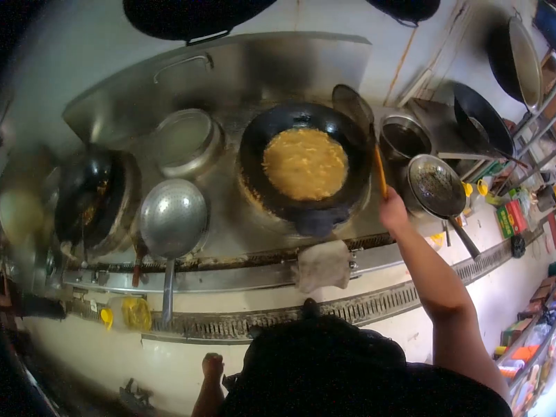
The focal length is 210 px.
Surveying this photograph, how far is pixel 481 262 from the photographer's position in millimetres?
1276

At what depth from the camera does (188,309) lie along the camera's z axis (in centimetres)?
127.3

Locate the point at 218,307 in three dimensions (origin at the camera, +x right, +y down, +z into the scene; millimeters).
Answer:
(-415, 660, 1295)

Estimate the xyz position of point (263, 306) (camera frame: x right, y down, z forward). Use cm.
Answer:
(-10.8, 64.4, 131.0)

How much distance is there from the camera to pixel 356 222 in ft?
2.47

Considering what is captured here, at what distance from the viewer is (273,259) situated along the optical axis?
2.268 ft

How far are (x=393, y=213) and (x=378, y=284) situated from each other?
3.731 feet

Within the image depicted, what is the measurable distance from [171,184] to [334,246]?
2.117ft

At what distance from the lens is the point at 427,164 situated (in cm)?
69.0

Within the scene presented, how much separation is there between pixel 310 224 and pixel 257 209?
18.7 cm

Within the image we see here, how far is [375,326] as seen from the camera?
1186mm

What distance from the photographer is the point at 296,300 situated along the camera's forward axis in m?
1.34

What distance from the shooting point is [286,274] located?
66.3 centimetres

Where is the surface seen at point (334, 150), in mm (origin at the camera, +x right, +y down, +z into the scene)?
(208, -217, 758)

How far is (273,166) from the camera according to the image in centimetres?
74.7

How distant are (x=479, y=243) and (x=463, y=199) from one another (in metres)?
1.49
